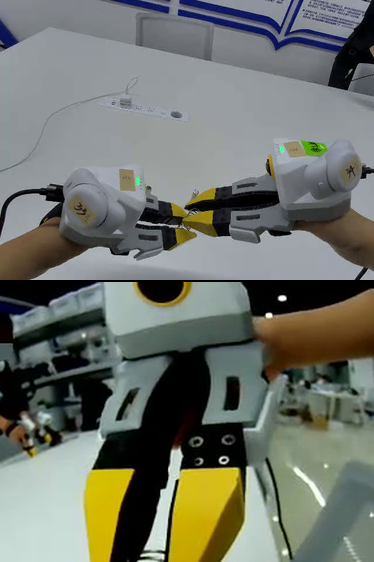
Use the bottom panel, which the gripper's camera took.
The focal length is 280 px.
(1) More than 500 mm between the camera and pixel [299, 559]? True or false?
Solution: false
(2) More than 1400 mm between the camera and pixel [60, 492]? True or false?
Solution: false
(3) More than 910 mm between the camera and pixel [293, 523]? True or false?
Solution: true
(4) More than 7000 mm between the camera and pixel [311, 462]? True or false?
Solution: false
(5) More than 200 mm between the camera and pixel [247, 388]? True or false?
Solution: false
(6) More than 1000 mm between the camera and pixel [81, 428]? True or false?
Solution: true
